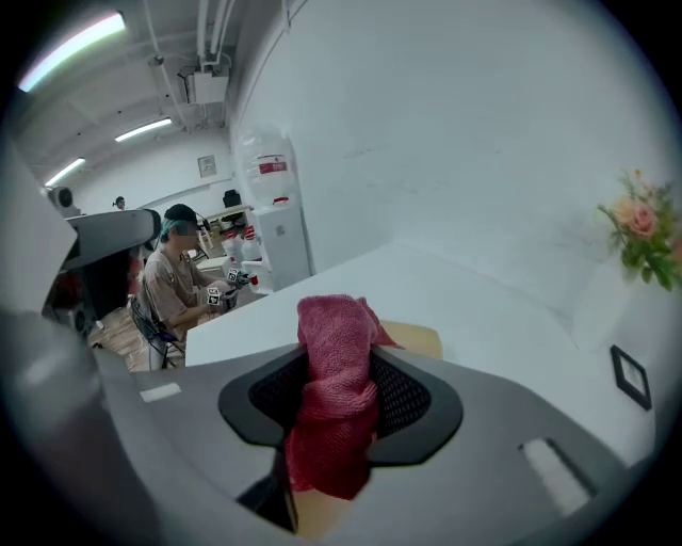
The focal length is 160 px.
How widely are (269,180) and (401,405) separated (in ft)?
3.56

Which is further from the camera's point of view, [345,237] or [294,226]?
[294,226]

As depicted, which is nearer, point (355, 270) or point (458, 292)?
point (458, 292)

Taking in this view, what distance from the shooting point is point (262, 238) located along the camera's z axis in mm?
903

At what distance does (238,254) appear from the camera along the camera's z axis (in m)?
1.80

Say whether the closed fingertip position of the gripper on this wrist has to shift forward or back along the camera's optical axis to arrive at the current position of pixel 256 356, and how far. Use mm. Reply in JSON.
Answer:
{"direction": "back", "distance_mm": 30}

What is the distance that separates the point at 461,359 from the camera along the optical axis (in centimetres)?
17.0

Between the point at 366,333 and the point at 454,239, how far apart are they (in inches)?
15.22

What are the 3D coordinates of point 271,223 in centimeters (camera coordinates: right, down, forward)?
(-43.6, -26.9, 90.0)

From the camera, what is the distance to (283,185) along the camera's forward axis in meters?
0.90

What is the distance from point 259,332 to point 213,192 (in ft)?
17.38

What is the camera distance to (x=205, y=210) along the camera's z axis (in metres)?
3.53

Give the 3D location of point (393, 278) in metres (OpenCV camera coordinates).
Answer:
(0.111, 0.024, 0.344)

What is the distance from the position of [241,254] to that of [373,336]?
215.8 cm

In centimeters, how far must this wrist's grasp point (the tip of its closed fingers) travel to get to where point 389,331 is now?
9.7

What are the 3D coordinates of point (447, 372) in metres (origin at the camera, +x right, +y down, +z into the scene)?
(0.051, 0.052, 0.063)

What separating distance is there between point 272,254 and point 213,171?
4.67m

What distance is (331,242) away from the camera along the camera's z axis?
0.83 meters

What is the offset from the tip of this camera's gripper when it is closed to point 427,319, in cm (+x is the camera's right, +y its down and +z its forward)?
(14.6, 3.2, 13.2)

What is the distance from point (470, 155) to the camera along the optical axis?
9.72 inches

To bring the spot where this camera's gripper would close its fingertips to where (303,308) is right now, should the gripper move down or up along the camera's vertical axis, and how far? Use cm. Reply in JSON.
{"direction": "up", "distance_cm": 2.5}

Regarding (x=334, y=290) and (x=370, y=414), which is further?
(x=334, y=290)

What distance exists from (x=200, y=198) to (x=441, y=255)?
548.7cm

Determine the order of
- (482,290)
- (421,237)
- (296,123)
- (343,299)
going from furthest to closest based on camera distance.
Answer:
(296,123) > (421,237) > (482,290) > (343,299)

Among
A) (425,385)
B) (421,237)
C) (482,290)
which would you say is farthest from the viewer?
(421,237)

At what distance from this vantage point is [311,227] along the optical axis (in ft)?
3.15

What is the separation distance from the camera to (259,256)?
1.71m
